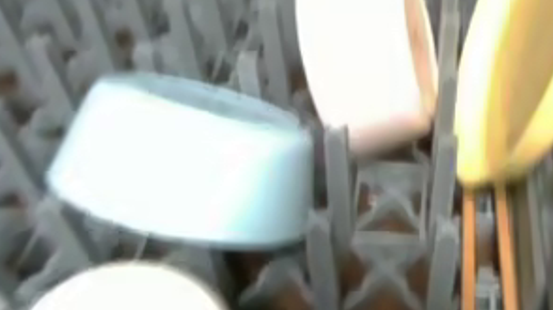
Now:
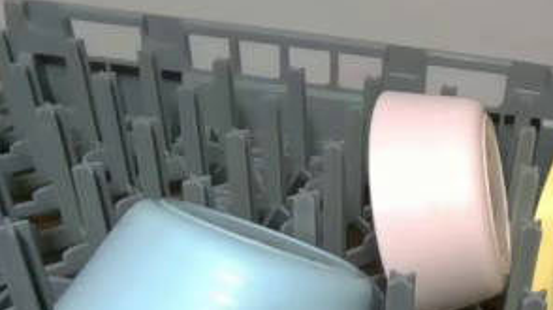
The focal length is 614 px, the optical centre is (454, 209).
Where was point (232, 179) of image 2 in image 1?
[175, 32]
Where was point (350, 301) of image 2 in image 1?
[295, 155]
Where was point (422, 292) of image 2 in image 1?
[357, 138]
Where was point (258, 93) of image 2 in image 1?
out of view
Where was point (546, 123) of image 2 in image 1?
out of view
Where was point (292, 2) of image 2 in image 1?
out of view
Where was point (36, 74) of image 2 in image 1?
out of view
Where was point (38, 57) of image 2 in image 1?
out of view
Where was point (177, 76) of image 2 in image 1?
out of view
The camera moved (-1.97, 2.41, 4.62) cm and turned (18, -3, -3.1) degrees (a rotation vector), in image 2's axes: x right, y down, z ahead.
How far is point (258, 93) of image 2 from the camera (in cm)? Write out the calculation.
In image 1: out of view, so can't triangulate
Estimated depth ≈ 44.7 cm
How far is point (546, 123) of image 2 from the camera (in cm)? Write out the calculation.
In image 1: out of view, so can't triangulate
Estimated depth ≈ 47.3 cm
